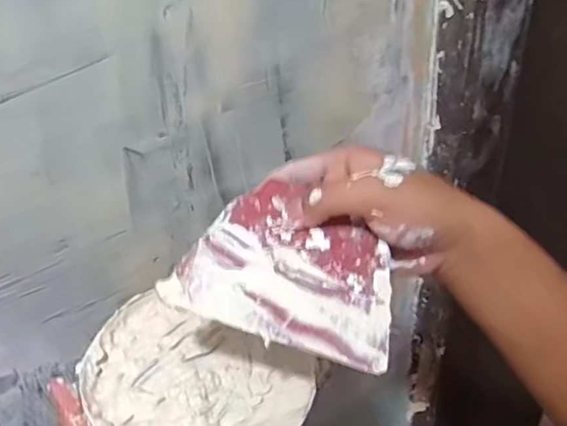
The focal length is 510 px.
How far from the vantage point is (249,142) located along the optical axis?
1.522 feet

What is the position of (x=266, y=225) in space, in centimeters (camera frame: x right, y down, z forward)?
(-1.1, 0.8, 31.9)

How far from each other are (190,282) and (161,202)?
0.16 metres

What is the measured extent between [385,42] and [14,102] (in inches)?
13.10

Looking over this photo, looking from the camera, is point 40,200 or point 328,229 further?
point 40,200

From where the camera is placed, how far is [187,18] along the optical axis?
383mm

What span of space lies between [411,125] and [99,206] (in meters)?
0.35

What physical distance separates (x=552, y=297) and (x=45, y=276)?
1.207 ft

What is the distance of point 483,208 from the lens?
0.32 m

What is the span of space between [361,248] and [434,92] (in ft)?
1.03

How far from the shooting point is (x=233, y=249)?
30.7 centimetres

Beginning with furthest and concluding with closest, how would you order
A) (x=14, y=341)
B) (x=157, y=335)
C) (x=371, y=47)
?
(x=371, y=47)
(x=14, y=341)
(x=157, y=335)

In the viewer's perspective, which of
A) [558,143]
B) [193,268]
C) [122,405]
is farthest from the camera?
[558,143]

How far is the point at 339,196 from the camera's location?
29.9 centimetres

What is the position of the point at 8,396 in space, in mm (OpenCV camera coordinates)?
(-231, 155, 429)

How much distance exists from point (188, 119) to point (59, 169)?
106mm

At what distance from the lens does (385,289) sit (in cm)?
29.7

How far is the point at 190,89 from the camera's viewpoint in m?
0.41

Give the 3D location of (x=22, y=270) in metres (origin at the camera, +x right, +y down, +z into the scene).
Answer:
(-0.200, 0.044, 0.394)

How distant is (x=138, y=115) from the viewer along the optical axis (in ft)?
1.29

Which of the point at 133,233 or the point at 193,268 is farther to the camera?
the point at 133,233

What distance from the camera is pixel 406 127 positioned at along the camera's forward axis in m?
0.57

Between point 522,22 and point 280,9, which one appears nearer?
point 280,9
